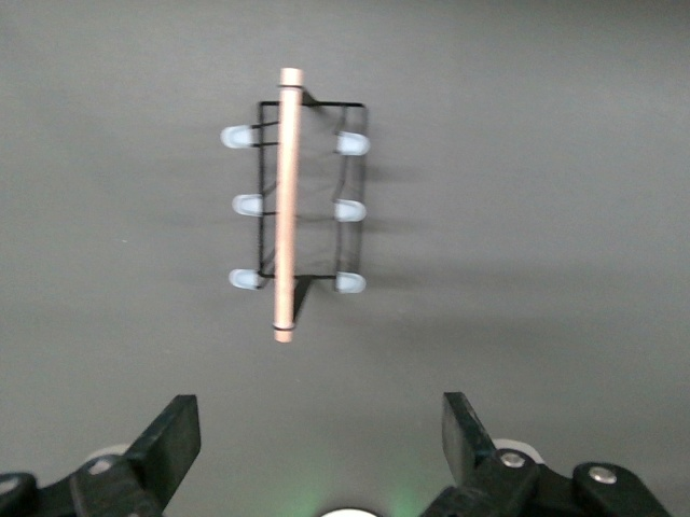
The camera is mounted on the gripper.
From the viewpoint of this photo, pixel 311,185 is 0.55 metres away.
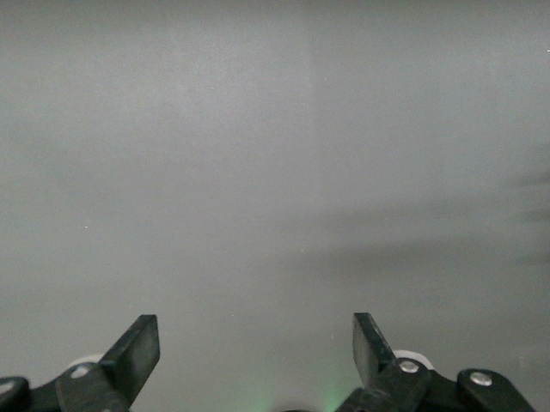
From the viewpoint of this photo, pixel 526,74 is 0.52 metres away.
